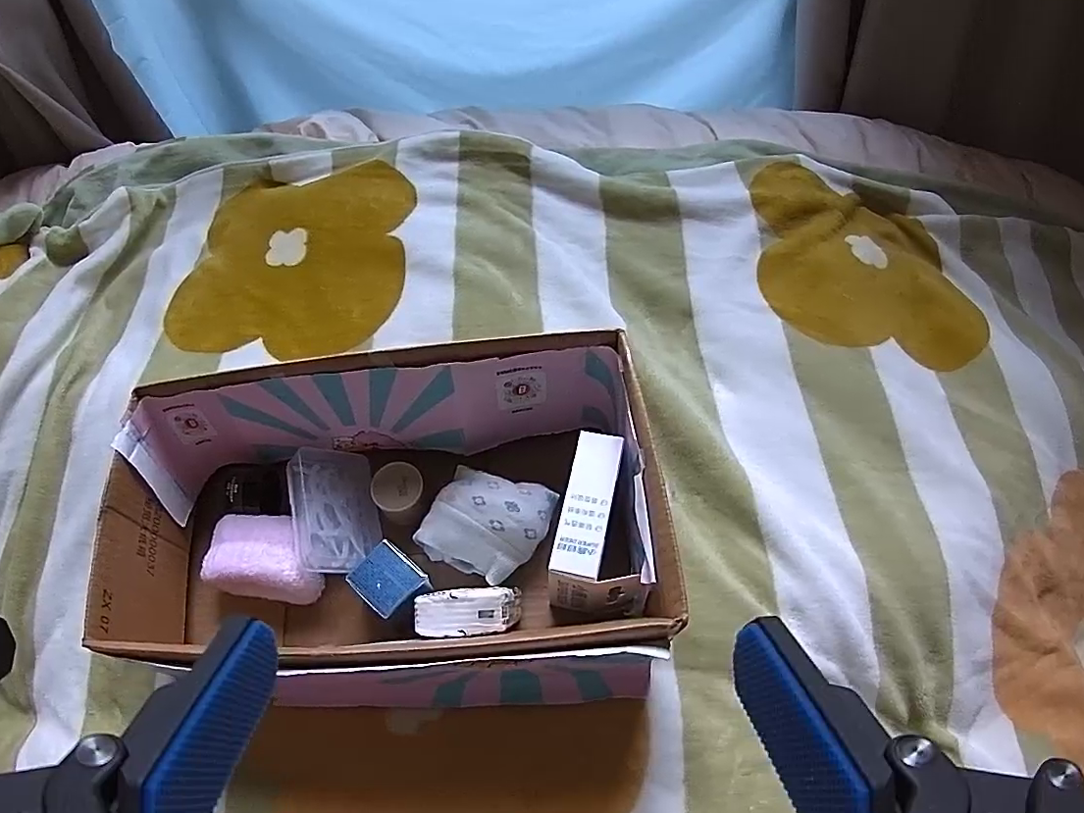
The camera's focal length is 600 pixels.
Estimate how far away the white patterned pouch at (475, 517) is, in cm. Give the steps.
Physical size ≈ 6.7 cm
Endpoints: (433, 500), (537, 544)
Size in pixels = √((537 - 433)² + (544 - 500)²) = 113 px
Distance from the camera = focal length × physical size / size in pixels = 600 × 6.7 / 113 = 35.6 cm
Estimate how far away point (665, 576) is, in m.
0.261
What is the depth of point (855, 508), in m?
0.358
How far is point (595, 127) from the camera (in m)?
0.645
